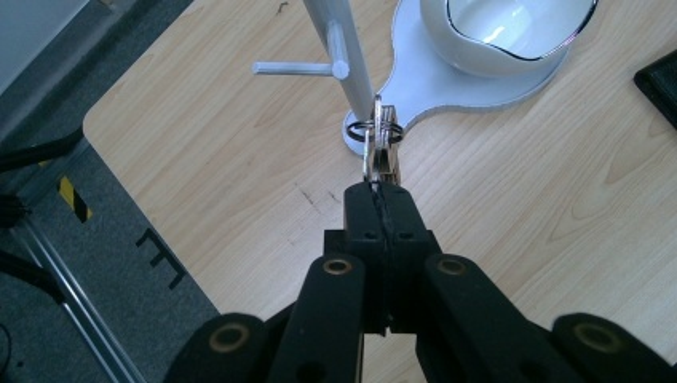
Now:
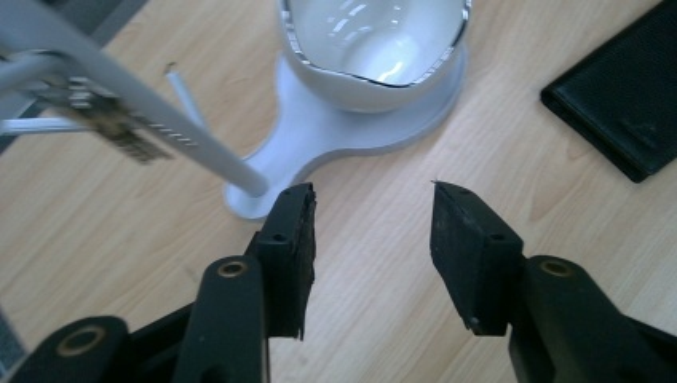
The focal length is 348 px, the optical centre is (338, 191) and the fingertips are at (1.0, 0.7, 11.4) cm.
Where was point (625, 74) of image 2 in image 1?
out of view
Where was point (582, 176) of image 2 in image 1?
[657, 151]
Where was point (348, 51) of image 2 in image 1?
[464, 12]
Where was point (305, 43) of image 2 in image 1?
[452, 6]
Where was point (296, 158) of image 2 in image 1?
[408, 108]
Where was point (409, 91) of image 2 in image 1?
[533, 64]
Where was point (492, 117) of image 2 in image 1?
[587, 90]
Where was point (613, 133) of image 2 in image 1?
out of view
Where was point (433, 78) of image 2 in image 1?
[556, 55]
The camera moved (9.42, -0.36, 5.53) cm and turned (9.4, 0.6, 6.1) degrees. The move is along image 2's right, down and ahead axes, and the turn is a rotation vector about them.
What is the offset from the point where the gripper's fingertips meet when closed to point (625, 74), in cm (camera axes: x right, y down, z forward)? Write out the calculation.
Same point in image 1: out of view, so can't triangulate
Depth by eye ≈ 25.1 cm
Right of the camera ≈ 20.9 cm
Down from the camera ≈ -8.6 cm
Offset = (right, down, depth) - fingertips = (20.9, -8.6, 25.1) - (1.0, 0.7, 11.4) = (19.9, -9.3, 13.7) cm
Between the fingers? no
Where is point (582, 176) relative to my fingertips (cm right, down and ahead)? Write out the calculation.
Same point in image 1: (657, 151)
Lens distortion: small
Without the rotation = (657, 151) rotated by (-9.4, -0.6, -6.1) degrees = (643, 176)
Shift in x = 643 - 582 = 61 px
Pixels from centre = 643 - 338 = 305 px
Depth = (focal length * move right - pixels from centre * move ahead) / shift = (348 * 9.42 - 305 * 5.53) / 61 = (3278.16 - 1686.65) / 61 = 1591.51 / 61 = 26.1 cm
Right of the camera ≈ 18.5 cm
Down from the camera ≈ -1.2 cm
Offset = (right, down, depth) - fingertips = (18.5, -1.2, 26.1) - (1.0, 0.7, 11.4) = (17.5, -1.9, 14.7) cm
Between the fingers? no
